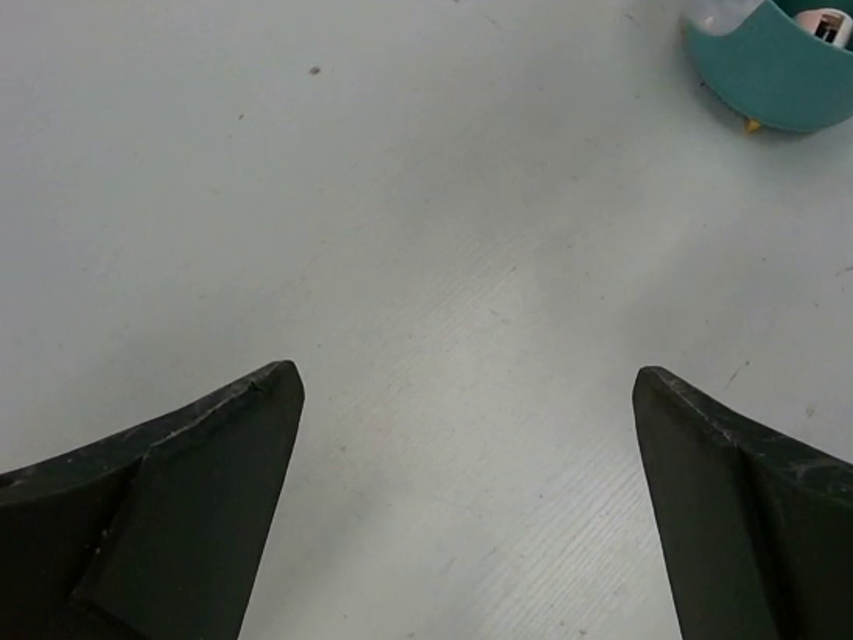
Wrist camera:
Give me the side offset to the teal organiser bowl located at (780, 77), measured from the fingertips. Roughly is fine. 18cm right.
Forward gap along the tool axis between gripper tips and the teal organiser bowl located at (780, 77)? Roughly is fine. 26cm.
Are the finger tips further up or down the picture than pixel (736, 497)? Up.
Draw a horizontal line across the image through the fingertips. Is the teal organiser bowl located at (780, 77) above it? Yes.
